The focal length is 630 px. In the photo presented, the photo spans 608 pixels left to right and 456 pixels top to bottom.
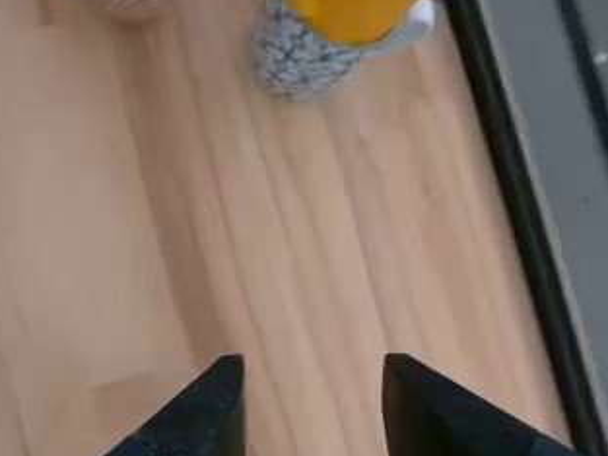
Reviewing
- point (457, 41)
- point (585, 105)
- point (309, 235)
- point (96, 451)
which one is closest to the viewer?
point (96, 451)

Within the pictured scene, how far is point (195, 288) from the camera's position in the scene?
0.430 m

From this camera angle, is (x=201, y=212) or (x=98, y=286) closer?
(x=98, y=286)

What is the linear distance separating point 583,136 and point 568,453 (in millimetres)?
1823

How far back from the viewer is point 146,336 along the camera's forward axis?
16.24 inches

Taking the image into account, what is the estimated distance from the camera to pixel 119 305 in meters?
0.410

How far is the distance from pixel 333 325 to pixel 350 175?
114 millimetres

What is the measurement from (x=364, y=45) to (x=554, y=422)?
33.3 cm

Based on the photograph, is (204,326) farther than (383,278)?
No

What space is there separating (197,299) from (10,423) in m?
0.141

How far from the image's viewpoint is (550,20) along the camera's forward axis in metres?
1.774

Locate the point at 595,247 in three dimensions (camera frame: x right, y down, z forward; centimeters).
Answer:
(74.6, 5.3, 167.8)

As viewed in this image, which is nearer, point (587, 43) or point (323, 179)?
point (323, 179)

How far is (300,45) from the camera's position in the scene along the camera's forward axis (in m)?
0.394

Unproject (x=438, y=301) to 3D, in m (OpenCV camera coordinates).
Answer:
(0.102, 0.058, 0.494)

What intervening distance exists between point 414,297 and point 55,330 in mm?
261

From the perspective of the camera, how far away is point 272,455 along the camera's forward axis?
427 mm

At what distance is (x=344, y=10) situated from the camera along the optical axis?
358 mm

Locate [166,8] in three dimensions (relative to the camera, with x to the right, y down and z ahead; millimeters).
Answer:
(-99, -155, 456)

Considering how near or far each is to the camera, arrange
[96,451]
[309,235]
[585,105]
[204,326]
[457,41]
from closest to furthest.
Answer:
1. [96,451]
2. [204,326]
3. [309,235]
4. [457,41]
5. [585,105]

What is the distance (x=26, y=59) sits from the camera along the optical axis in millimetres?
420

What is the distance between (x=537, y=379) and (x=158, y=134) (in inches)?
13.75

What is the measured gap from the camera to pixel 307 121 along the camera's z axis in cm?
48.4
